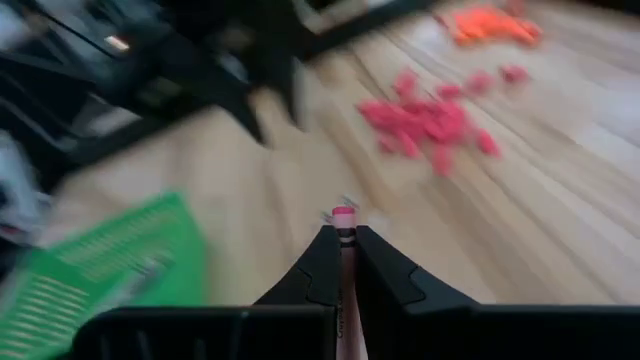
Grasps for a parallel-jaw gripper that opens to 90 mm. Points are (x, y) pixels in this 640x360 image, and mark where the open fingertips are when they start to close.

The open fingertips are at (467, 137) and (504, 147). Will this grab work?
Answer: No

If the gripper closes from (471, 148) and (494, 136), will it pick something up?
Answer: Yes

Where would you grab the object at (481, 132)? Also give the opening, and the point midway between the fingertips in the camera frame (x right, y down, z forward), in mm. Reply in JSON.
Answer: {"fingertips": [[465, 147], [504, 136]], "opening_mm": 31, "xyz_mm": [138, -33, 269]}

